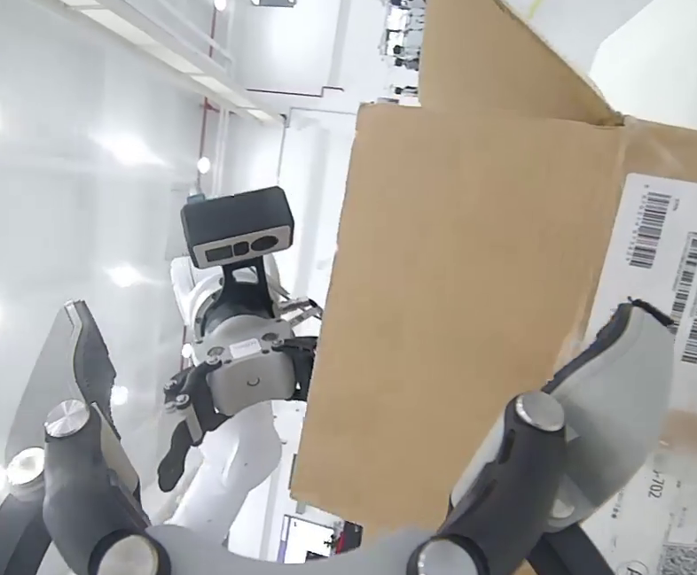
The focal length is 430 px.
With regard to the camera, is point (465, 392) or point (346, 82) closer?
point (465, 392)

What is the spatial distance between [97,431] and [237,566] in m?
0.036

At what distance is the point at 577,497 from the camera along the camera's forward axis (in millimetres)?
84

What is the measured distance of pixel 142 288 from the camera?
486.6cm

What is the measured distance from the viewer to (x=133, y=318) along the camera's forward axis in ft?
15.837

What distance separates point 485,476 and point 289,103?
5664mm

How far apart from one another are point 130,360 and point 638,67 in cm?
534.2

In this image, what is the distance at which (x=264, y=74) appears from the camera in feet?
17.078

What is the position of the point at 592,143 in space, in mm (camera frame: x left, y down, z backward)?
(-122, -68, -220)

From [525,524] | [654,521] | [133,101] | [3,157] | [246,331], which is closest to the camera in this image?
[525,524]

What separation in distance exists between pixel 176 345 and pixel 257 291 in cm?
575.0

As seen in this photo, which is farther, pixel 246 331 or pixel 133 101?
pixel 133 101

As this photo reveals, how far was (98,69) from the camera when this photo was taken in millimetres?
3748

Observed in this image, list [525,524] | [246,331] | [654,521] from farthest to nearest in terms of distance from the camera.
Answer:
[246,331], [654,521], [525,524]

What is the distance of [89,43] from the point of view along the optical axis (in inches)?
141.66

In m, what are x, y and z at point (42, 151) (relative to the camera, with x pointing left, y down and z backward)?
(2.664, -1.135, -3.394)

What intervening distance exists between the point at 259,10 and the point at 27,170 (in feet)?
11.153

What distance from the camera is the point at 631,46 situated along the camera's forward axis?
0.576 meters

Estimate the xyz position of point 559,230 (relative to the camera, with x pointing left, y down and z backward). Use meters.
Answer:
(-0.106, -0.025, -0.226)

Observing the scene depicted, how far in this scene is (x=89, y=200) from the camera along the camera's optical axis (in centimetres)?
396.5

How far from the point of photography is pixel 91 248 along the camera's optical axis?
4109 mm

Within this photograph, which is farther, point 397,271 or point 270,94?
point 270,94

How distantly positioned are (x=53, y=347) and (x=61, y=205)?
4494 mm
